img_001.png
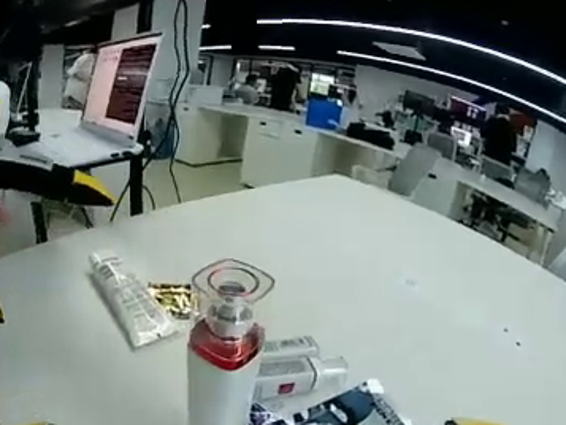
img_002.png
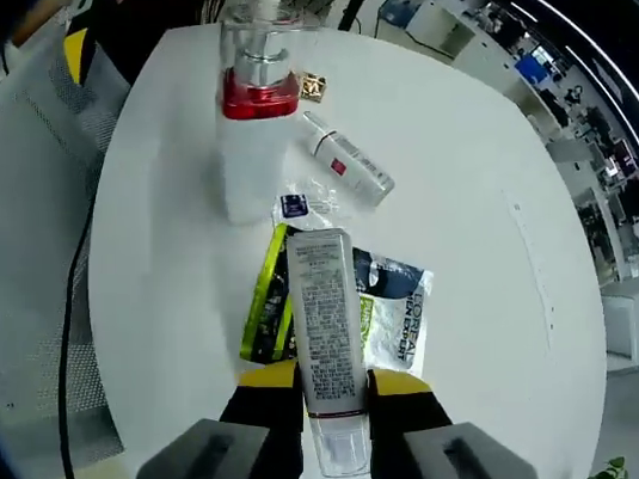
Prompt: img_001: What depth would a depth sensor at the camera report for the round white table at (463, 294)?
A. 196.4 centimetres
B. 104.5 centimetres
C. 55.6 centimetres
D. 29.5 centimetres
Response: C

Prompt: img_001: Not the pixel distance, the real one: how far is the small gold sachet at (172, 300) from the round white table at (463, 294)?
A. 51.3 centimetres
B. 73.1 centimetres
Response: A

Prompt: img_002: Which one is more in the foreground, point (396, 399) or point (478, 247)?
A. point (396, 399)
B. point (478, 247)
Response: A

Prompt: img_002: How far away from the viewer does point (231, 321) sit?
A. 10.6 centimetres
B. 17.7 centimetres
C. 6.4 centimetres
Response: B

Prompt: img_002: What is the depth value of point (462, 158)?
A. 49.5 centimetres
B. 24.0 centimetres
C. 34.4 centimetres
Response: C

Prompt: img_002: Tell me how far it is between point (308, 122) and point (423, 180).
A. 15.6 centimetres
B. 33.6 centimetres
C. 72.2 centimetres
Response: A

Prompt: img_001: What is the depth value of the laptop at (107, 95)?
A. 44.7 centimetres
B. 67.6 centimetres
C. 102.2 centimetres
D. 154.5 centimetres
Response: B

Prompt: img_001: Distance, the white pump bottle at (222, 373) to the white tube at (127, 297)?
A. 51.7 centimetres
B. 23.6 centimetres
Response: B

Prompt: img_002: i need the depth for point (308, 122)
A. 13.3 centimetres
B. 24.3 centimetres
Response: B

